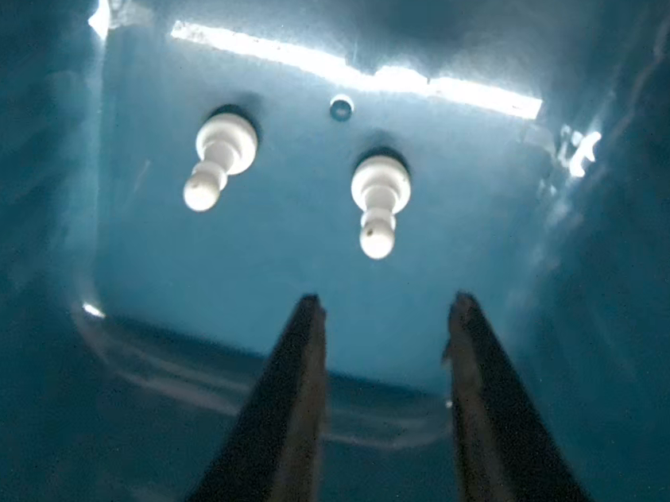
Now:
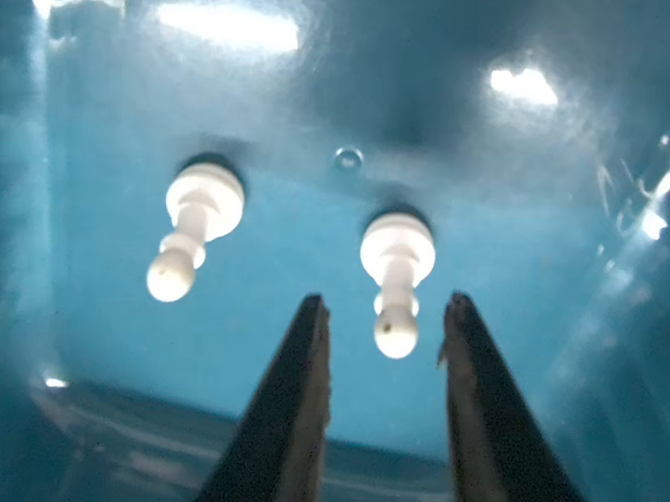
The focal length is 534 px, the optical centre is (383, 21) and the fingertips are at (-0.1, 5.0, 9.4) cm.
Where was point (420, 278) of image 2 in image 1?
[400, 207]
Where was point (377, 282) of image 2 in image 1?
[363, 207]
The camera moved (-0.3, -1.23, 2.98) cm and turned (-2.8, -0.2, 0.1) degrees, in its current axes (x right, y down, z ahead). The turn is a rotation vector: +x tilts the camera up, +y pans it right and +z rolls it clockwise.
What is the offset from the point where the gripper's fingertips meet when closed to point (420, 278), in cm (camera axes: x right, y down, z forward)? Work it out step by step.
In image 1: (400, 207)
Lens distortion: small
Corrected for the turn = (400, 207) rotated by (2.8, 0.2, -0.1) degrees = (402, 178)
Shift in y = 178 − 278 = -100 px
Pixels from centre = 178 − 21 = 157 px
Depth = (focal length × move down − pixels from centre × move ahead) / shift = (534 × (-1.23) − 157 × 2.98) / (-100) = (-656.82 − 467.86) / (-100) = -1124.68 / (-100) = 11.2 cm
Right of the camera ≈ 0.8 cm
Down from the camera ≈ 5.1 cm
Offset = (right, down, depth) − fingertips = (0.8, 5.1, 11.2) − (-0.1, 5.0, 9.4) = (0.9, 0.1, 1.8) cm
Between the fingers? no
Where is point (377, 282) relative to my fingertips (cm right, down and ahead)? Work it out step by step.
In image 1: (363, 207)
Lens distortion: small
Corrected for the turn = (363, 207) rotated by (2.8, 0.2, -0.1) degrees = (365, 178)
Shift in y = 178 − 282 = -104 px
Pixels from centre = 178 − 21 = 157 px
Depth = (focal length × move down − pixels from centre × move ahead) / shift = (534 × (-1.23) − 157 × 2.98) / (-104) = (-656.82 − 467.86) / (-104) = -1124.68 / (-104) = 10.8 cm
Right of the camera ≈ -0.1 cm
Down from the camera ≈ 5.0 cm
Offset = (right, down, depth) − fingertips = (-0.1, 5.0, 10.8) − (-0.1, 5.0, 9.4) = (0.0, 0.0, 1.4) cm
Between the fingers? maybe
